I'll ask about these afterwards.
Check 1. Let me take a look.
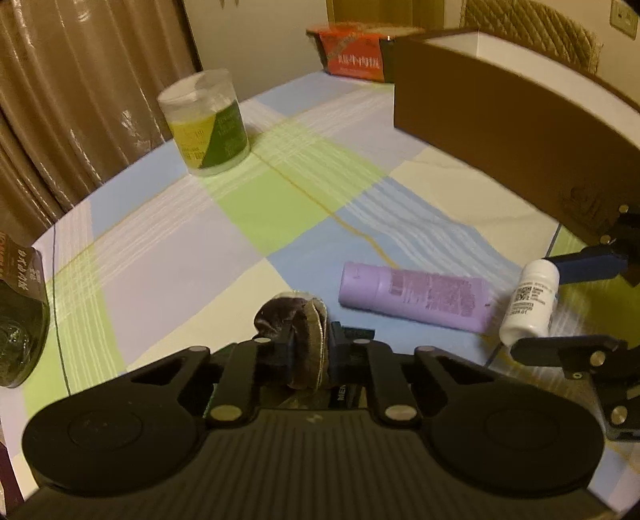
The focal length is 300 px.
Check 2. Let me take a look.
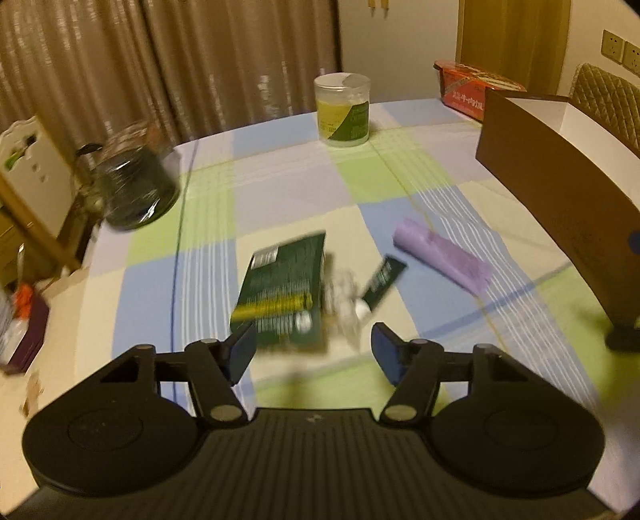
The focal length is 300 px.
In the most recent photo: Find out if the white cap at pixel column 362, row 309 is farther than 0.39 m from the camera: No.
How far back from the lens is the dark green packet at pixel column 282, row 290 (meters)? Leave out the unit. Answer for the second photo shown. 0.246
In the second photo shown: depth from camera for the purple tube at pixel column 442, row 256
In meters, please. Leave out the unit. 0.269
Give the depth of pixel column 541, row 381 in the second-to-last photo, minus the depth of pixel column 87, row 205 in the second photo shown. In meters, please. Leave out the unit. -0.591
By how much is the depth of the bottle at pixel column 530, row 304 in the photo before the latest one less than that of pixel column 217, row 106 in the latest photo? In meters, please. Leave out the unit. 1.107
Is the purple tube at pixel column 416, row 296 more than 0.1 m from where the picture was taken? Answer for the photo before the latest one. Yes.
